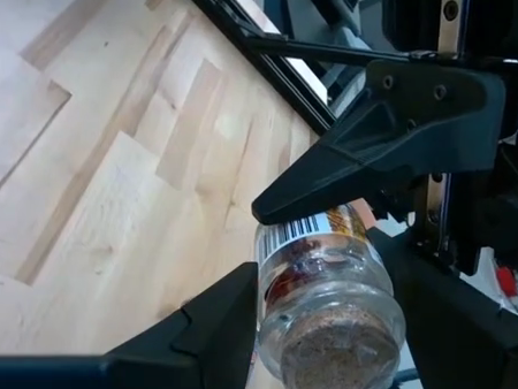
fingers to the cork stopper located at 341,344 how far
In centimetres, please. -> ~3.1 centimetres
